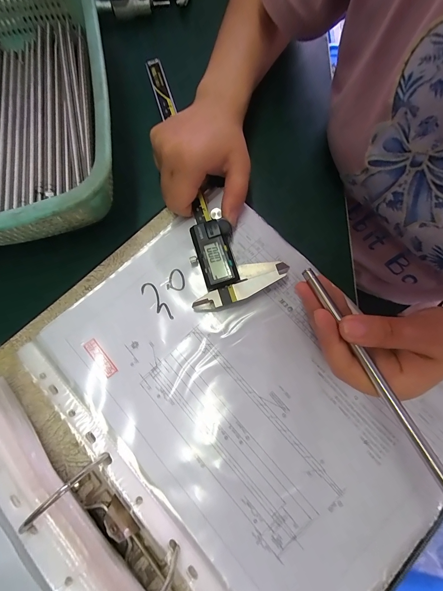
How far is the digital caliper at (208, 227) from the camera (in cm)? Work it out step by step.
Opposite edges: (158, 58), (205, 312)
Physical size ≈ 24.8 cm
Apparent size = √((205 - 158)² + (312 - 58)²) = 258 px
Focal length ≈ 280 px
Distance = focal length · physical size / apparent size = 280 · 24.8 / 258 = 26.9 cm
